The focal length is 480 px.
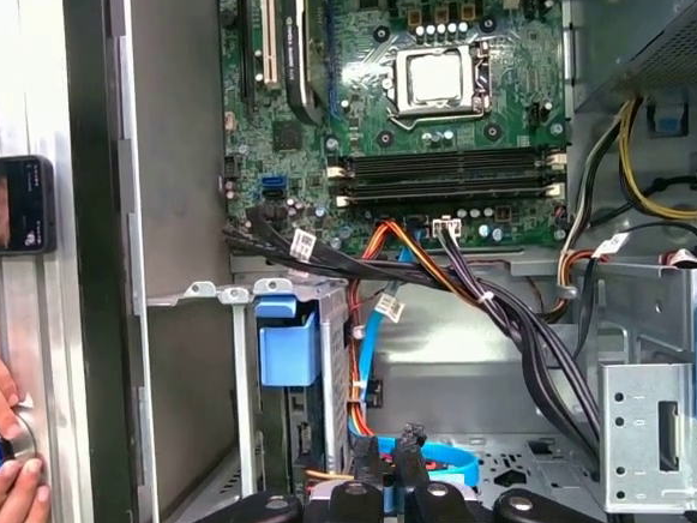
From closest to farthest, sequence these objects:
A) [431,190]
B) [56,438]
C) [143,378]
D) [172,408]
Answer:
1. [143,378]
2. [172,408]
3. [431,190]
4. [56,438]

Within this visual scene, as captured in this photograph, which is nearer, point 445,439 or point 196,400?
point 196,400

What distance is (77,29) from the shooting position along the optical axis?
0.203 meters

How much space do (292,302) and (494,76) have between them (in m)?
0.230

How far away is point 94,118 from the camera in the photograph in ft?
0.666

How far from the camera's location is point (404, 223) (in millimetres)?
333

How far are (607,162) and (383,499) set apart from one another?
0.305 m

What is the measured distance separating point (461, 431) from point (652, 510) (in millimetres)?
177

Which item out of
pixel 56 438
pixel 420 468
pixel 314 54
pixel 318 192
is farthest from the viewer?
pixel 56 438

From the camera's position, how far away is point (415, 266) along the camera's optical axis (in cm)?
29.8

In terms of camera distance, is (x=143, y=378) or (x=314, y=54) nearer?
(x=143, y=378)

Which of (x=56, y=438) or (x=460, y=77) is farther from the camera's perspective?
(x=56, y=438)

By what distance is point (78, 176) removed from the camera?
0.670 feet

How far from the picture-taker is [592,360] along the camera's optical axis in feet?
0.919

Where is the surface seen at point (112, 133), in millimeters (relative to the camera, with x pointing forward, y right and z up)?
(204, -100, 54)

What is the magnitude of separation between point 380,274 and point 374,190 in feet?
0.240

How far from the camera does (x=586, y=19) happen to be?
1.004 ft

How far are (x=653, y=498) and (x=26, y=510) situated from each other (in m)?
0.462

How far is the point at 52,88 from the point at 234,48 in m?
0.166

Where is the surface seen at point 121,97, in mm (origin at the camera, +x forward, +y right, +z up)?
(208, -98, 71)

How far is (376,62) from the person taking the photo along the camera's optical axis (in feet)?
1.128

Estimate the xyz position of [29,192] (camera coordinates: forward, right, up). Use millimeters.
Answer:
(388, -259, 56)

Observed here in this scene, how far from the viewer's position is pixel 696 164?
323mm
